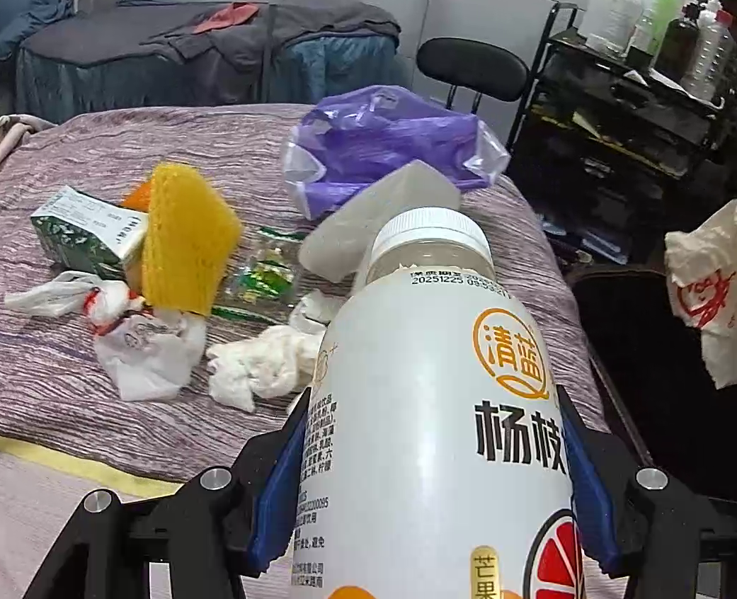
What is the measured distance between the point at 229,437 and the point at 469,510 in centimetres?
18.9

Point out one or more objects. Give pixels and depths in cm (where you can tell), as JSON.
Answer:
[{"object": "purple bag", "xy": [387, 140], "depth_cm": 30.0}, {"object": "bin", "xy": [602, 376]}, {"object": "yellow foam net", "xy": [185, 239]}, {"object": "black trolley", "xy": [633, 140], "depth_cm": 61.3}, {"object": "purple bedspread", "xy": [46, 376]}, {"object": "white mask", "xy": [380, 219]}]

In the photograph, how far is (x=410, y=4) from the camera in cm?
109.4

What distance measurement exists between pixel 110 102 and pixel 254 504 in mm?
1239

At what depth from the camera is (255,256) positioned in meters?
0.32

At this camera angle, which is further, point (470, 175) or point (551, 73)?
point (551, 73)

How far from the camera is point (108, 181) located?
37.4cm

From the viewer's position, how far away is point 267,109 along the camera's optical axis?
457 mm

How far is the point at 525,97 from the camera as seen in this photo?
2.201 ft

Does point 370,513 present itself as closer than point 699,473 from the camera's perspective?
Yes

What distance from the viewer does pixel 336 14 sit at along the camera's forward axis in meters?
0.91

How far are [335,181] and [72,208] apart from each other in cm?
20.0

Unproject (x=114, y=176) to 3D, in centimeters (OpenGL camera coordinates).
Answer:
(-26.5, 12.0, -37.8)

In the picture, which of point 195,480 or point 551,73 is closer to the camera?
point 195,480

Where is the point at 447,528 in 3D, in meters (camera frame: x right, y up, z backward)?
(0.012, -0.039, -0.065)

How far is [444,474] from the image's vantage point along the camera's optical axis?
0.07 meters

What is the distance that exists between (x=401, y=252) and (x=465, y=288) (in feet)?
0.10

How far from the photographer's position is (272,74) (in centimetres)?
77.3
